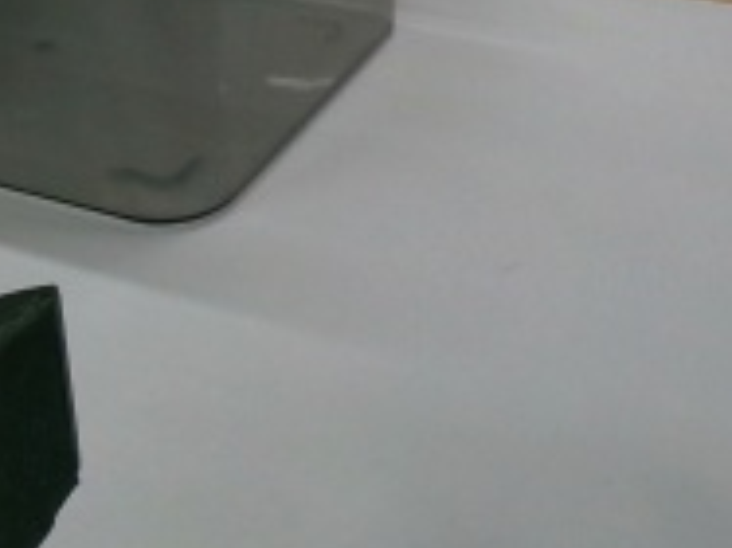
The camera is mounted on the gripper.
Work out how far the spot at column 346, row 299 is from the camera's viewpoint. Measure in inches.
8.0
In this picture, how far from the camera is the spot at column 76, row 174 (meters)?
0.222
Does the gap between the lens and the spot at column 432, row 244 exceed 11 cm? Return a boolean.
true
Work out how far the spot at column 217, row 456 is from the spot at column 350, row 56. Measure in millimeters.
169
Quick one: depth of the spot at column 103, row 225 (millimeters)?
226
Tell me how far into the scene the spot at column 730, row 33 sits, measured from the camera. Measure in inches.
13.4
